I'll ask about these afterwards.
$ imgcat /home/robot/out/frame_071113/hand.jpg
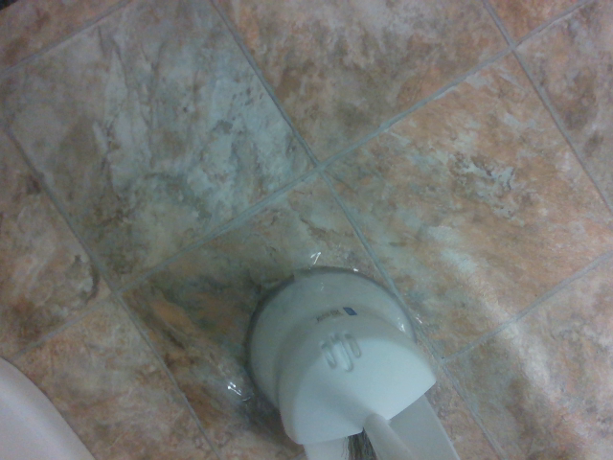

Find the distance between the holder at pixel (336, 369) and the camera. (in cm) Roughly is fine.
Approximately 32 cm.
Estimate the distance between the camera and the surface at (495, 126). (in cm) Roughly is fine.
I'd say 50 cm.
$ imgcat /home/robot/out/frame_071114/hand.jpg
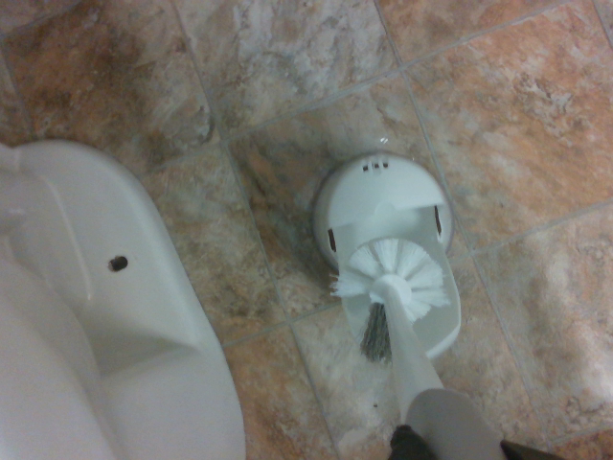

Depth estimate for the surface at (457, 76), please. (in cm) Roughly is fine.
The surface at (457, 76) sits about 58 cm away.
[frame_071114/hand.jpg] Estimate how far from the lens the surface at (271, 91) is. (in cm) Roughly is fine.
Looks like 61 cm.
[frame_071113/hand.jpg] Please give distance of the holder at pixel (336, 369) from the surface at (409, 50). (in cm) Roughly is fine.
roughly 29 cm
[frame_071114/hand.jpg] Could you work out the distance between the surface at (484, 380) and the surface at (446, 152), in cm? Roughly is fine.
Estimated: 23 cm.
